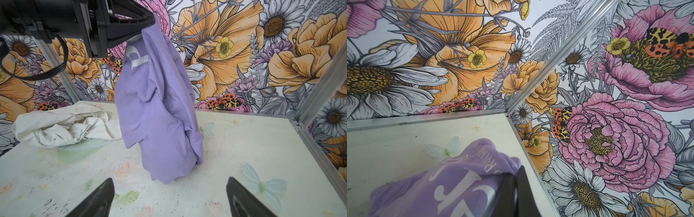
- how far left or right do the fingers have to go to be in line with the cloth at [157, 112]
Give it in inches. Number only. Count right as positive.
= -0.8
- Would the hand remain short of the cloth at [157, 112] following a 13 inches forward move along its axis?
= No
